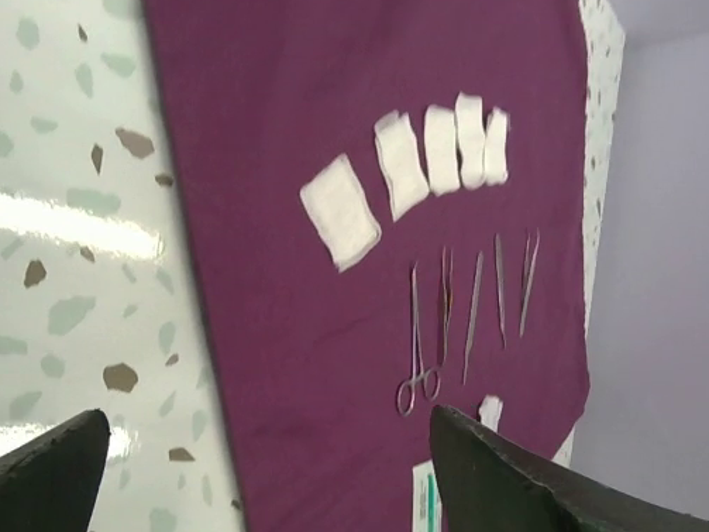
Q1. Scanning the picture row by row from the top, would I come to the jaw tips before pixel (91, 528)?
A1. Yes

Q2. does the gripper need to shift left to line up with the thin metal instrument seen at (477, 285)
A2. No

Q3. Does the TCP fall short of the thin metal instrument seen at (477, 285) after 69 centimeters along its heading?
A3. No

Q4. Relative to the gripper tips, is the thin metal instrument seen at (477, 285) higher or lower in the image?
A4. Higher

